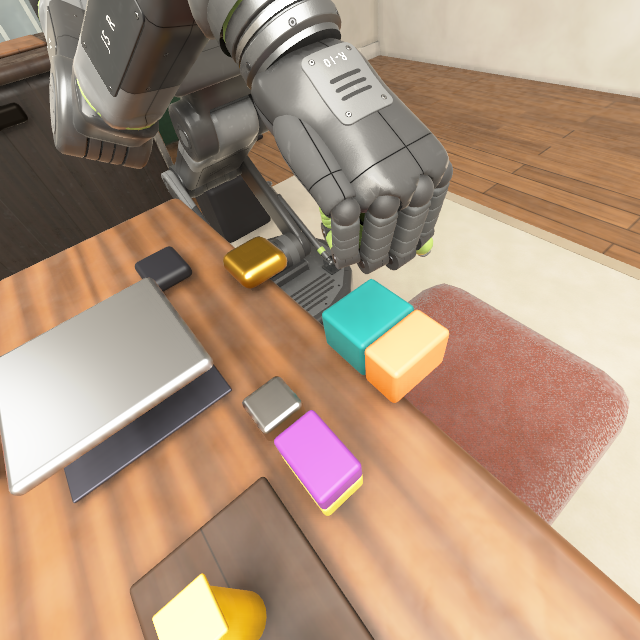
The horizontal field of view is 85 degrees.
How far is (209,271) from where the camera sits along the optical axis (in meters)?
0.480

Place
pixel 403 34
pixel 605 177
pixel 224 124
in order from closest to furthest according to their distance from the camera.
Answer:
pixel 224 124 → pixel 605 177 → pixel 403 34

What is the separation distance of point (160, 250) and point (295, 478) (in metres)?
0.369

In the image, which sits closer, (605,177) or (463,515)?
(463,515)

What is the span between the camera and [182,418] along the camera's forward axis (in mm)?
334

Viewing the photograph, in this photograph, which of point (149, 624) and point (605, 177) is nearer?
point (149, 624)

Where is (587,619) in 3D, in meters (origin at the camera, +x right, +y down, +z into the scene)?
(0.166, 0.186, 0.215)

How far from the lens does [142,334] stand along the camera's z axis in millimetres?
312

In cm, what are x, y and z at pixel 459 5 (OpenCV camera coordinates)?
(113.3, -255.3, 281.1)

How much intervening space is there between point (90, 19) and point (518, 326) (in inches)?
38.73

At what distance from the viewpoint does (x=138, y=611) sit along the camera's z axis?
0.241m

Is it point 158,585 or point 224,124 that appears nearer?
point 158,585

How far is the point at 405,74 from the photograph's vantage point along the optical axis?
315.5 cm

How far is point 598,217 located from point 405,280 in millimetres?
982

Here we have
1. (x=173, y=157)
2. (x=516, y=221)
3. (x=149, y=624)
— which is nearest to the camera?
(x=149, y=624)

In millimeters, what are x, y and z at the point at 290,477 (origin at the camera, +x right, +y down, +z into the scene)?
(-25, 133, 292)

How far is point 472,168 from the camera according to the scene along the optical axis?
78.93 inches

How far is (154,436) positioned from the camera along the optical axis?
1.068 ft

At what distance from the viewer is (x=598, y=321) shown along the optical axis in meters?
1.224

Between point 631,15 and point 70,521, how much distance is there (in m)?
3.465

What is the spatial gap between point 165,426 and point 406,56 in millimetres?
4210

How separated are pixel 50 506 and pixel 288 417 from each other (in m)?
0.222

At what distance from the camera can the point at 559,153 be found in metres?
1.988
